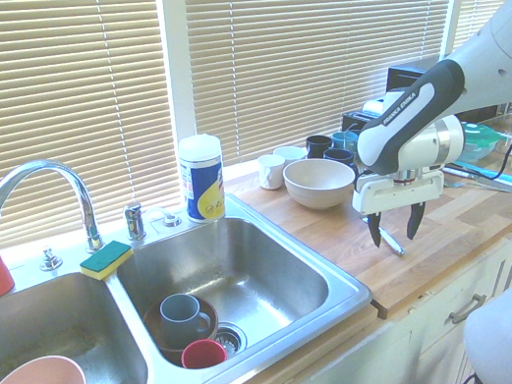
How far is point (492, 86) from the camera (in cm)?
47.5
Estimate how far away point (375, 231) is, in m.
0.835
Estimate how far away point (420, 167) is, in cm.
66.9
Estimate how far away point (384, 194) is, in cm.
79.9
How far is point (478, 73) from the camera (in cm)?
47.9
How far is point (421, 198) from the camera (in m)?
0.822
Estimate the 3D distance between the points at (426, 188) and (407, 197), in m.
0.048
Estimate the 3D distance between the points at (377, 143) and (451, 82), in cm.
16.3
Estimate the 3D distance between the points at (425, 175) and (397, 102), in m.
0.275
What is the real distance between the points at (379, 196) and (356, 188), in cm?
5.3
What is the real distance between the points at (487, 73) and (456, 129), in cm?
19.6
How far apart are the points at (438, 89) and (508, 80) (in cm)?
7.5
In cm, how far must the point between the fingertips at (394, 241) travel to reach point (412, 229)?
4.6
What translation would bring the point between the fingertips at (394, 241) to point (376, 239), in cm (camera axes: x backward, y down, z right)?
2.7, -1.0, -5.1
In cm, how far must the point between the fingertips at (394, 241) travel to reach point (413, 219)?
6.3
